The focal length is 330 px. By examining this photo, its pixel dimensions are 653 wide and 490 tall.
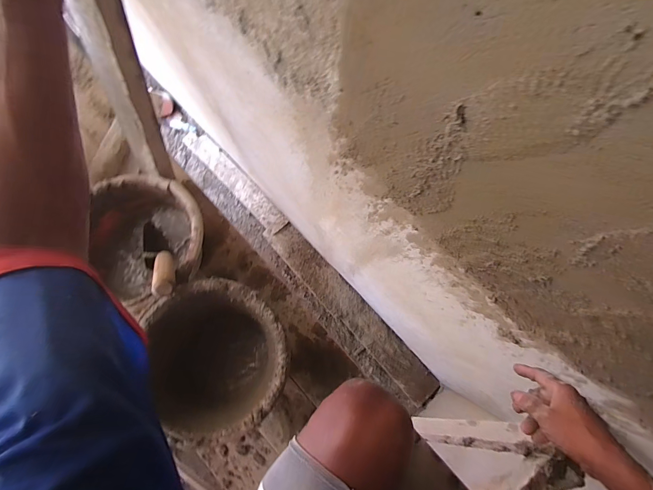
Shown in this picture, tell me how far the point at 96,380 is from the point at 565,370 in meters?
0.84

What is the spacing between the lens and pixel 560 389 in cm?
40.7

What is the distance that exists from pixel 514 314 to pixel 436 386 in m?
2.00

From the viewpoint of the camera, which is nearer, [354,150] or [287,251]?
[354,150]

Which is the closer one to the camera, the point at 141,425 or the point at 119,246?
the point at 141,425

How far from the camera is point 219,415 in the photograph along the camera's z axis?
0.66 meters

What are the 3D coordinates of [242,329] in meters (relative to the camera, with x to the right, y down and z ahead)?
(-0.172, 0.174, 0.673)

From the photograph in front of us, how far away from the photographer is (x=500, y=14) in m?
0.29

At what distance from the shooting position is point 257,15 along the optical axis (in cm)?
69.7

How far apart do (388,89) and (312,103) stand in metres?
0.29

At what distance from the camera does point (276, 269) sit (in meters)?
2.77

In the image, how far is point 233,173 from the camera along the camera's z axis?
2788 mm

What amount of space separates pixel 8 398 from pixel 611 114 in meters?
0.47

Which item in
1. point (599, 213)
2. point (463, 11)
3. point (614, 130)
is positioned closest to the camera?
point (614, 130)

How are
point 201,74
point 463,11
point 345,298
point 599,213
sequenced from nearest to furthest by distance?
point 463,11 → point 599,213 → point 201,74 → point 345,298

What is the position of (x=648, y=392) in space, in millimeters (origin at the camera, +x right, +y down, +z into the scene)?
(503, 230, 513)

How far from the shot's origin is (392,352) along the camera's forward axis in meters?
2.49

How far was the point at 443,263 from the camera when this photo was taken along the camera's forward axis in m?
0.80

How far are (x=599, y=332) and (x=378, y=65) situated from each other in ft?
1.70

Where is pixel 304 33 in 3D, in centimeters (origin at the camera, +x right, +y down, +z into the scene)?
(-3.9, -37.7, 58.6)

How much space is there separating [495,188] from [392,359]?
224.7 centimetres

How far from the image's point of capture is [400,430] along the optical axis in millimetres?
346
